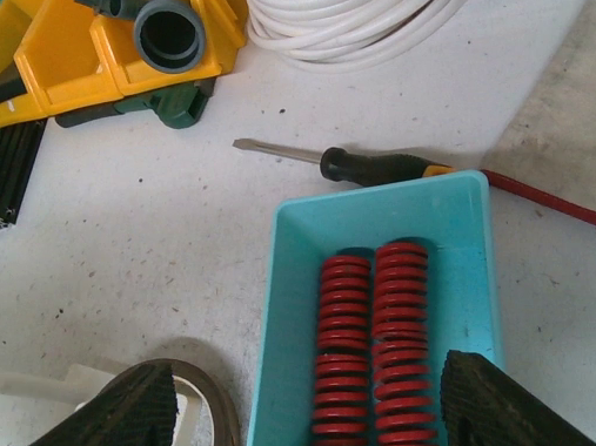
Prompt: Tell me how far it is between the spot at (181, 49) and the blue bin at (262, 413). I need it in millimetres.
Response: approx 314mm

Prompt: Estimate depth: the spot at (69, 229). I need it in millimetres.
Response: Roughly 441mm.

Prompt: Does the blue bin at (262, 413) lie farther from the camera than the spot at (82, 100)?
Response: no

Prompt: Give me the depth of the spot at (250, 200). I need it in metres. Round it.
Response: It's roughly 0.36m from the lens.

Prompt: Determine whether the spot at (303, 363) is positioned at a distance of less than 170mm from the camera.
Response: no

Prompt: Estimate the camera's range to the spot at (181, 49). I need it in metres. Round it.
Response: Roughly 0.39m from the viewpoint.

